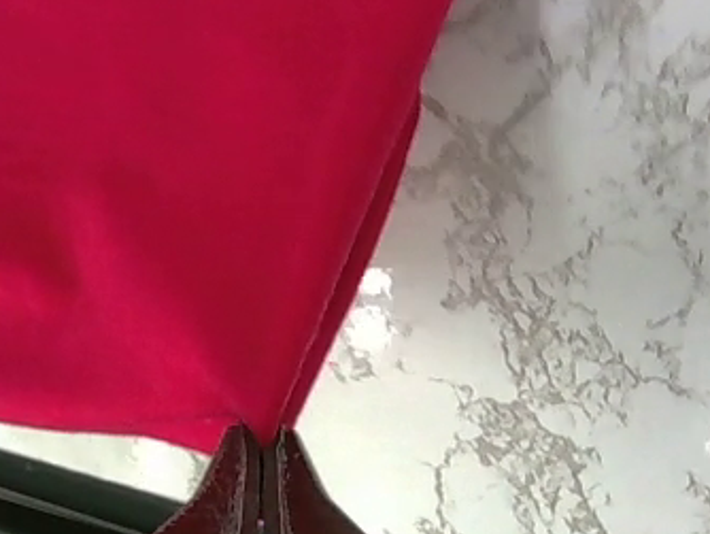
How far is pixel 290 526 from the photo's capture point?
95 mm

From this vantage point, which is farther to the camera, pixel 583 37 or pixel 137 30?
pixel 137 30

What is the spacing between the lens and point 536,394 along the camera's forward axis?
202mm

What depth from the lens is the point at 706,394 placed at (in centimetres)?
18.7

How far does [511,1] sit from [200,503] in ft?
0.401

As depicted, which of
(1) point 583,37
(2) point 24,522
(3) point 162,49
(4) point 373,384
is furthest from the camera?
(2) point 24,522

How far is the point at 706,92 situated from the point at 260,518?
4.85 inches

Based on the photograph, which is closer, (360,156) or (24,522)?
(360,156)

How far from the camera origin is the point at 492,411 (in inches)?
8.19

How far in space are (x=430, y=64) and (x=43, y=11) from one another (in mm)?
95

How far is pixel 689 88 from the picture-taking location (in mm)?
170

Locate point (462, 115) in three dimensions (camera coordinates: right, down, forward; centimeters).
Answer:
(2.3, -3.3, 18.7)

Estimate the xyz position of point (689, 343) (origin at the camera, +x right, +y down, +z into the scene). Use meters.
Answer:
(0.072, 0.017, 0.185)

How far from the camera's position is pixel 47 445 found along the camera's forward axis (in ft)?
0.897

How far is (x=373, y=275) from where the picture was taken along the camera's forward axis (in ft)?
0.683

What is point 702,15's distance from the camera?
16.5 centimetres

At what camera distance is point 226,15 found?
189 millimetres

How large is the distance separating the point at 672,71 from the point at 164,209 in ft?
0.367

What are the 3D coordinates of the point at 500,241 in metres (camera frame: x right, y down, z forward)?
(0.032, -0.005, 0.193)

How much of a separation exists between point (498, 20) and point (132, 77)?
0.277ft

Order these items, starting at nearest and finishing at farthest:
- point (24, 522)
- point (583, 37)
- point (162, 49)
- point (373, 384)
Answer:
point (583, 37), point (162, 49), point (373, 384), point (24, 522)
